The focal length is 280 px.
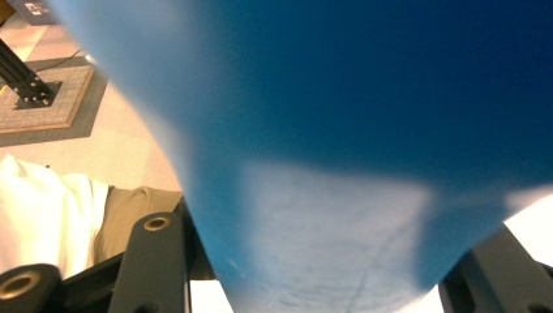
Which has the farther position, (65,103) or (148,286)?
(65,103)

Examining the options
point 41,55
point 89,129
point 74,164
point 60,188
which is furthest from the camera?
point 41,55

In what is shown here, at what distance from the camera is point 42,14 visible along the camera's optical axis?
1.602m

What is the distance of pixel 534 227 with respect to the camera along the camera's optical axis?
0.268 meters

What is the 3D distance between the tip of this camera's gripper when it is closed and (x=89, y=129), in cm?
136.5

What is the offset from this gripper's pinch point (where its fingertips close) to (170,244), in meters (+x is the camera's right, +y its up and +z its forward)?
(-0.035, -0.015, -0.043)

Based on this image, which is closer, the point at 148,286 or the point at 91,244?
the point at 148,286

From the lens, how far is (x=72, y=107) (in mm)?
1252

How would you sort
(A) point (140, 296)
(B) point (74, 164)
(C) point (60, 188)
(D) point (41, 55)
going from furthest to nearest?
(D) point (41, 55)
(B) point (74, 164)
(C) point (60, 188)
(A) point (140, 296)

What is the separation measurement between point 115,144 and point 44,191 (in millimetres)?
879

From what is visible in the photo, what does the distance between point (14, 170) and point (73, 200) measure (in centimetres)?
8.8

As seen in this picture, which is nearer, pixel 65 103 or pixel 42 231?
pixel 42 231

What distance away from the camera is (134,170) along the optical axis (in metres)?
1.085

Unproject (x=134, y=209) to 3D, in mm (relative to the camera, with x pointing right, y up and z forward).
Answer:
(-197, -74, 393)

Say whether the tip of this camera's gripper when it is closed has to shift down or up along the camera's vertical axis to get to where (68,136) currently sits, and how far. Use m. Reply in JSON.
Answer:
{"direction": "up", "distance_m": 0.089}

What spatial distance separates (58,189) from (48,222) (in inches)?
2.00

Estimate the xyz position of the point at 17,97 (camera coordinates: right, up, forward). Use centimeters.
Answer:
(-119.2, 27.1, 129.7)

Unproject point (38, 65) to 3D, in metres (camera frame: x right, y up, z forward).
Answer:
(-1.212, 0.459, 1.433)

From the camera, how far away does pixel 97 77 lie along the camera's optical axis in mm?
1396

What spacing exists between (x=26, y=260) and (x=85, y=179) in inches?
5.40

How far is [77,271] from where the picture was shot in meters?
0.338

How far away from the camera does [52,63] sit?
4.738ft

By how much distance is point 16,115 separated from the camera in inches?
48.57

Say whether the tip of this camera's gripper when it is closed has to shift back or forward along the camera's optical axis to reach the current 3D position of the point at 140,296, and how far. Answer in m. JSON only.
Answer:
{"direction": "back", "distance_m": 0.057}

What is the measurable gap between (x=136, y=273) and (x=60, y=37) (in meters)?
2.043

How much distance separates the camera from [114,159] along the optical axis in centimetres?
111.6

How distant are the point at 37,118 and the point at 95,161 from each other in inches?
15.31
